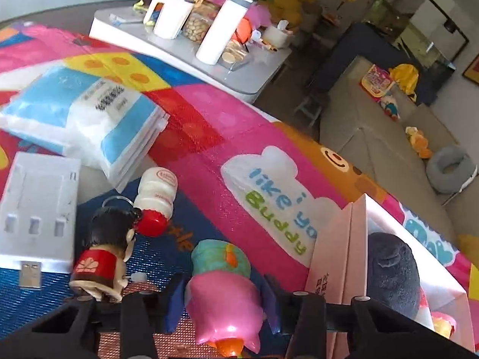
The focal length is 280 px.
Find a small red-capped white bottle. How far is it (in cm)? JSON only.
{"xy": [156, 200], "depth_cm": 17.4}
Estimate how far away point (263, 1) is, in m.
1.250
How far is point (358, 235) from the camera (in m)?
0.194
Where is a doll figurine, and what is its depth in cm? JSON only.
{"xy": [101, 257], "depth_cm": 13.3}
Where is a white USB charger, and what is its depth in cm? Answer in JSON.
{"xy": [38, 211], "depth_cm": 13.6}
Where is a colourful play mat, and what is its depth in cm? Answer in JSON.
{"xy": [248, 139], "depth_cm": 31.4}
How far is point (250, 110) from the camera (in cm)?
35.8
